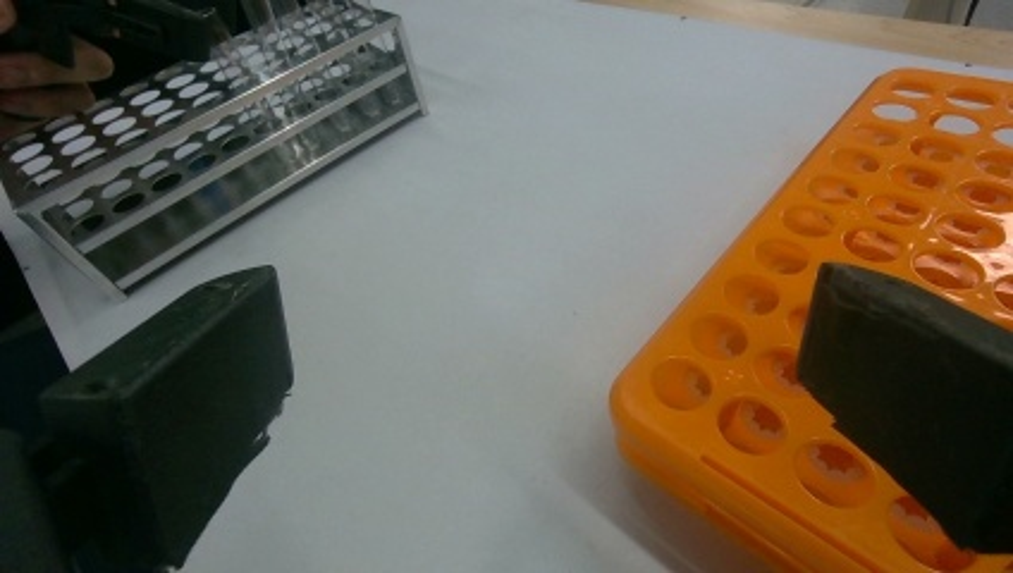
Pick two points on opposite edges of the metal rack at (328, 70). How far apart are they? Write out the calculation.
True size ≈ 23.9 cm
Opposite edges: (37, 231), (411, 60)
Size in the image = √((411 - 37)² + (231 - 60)²) = 411 px
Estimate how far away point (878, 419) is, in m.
0.073
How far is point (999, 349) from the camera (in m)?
0.059
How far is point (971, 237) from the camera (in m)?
0.180
